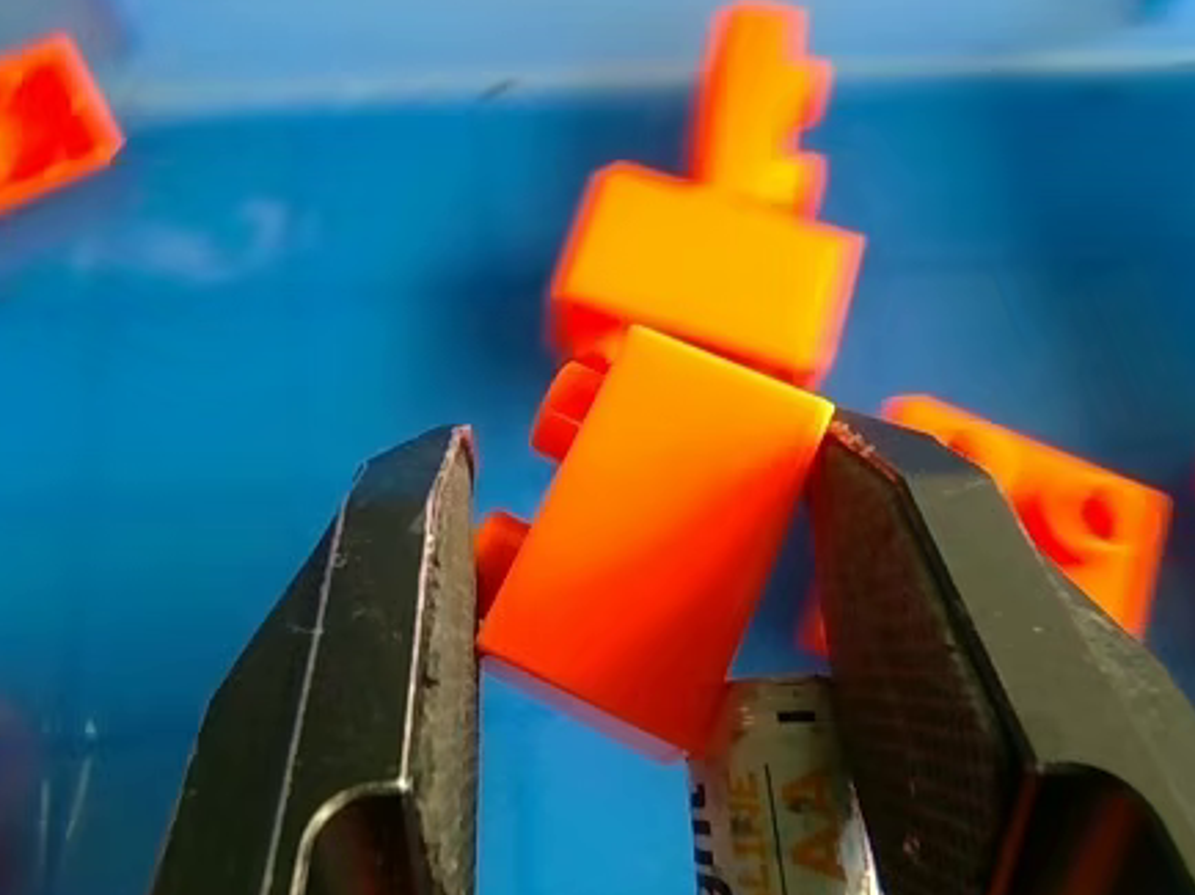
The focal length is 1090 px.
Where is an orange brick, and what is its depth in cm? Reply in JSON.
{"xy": [626, 593], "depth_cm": 8.7}
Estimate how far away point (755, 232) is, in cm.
12.8
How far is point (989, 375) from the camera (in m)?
0.14
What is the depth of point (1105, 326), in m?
0.14
